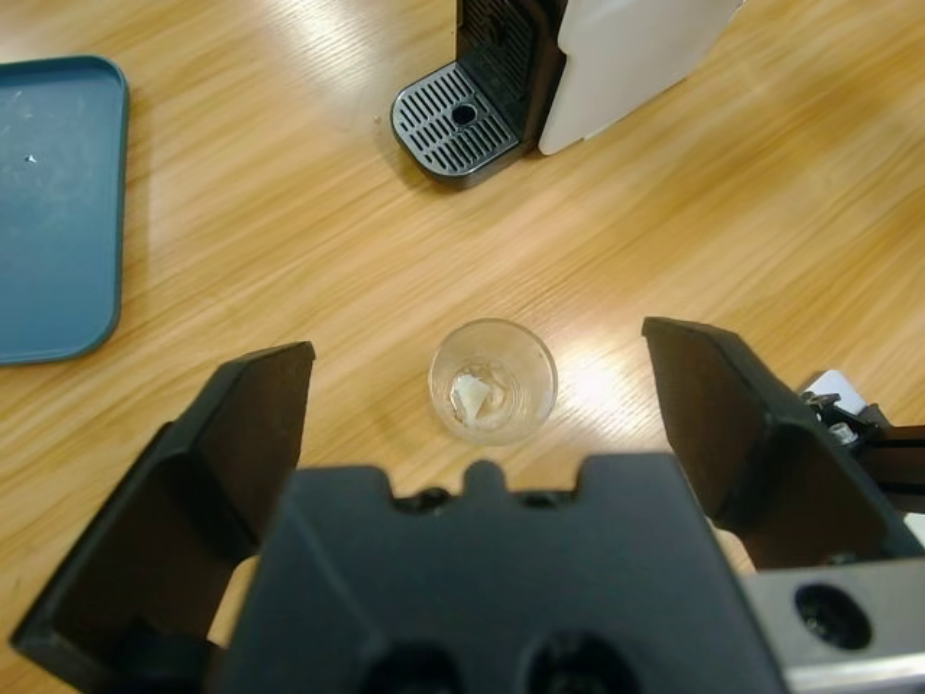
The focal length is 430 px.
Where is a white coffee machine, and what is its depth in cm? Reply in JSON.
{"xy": [544, 73], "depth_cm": 26.5}
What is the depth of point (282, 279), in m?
0.317
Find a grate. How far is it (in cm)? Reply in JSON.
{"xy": [451, 129], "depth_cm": 32.2}
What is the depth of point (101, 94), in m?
0.323
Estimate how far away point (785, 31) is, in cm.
40.6
